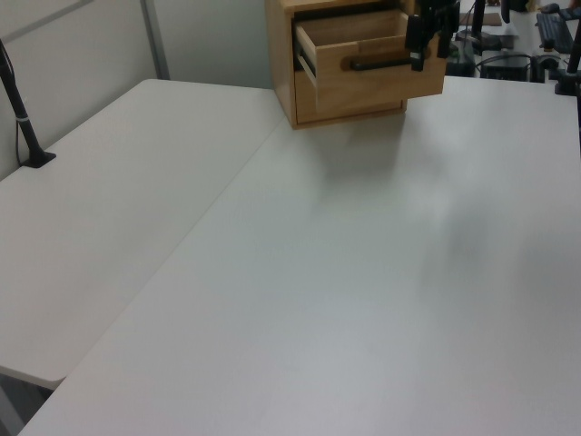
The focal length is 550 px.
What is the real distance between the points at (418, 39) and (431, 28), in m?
0.040
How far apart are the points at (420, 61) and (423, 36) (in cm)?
4.4
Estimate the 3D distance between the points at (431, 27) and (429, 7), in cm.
3.7
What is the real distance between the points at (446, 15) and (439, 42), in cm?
7.6
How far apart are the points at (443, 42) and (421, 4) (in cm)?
11.9
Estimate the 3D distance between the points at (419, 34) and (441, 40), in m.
0.119
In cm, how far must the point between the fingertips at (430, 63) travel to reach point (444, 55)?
4.3
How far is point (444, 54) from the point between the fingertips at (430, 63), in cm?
4.4
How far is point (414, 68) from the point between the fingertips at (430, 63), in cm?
5.0
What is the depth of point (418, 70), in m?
1.051
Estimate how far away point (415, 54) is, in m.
1.035
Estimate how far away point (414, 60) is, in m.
1.040
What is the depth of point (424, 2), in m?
0.994
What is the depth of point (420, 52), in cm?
102.9
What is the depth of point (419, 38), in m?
1.000
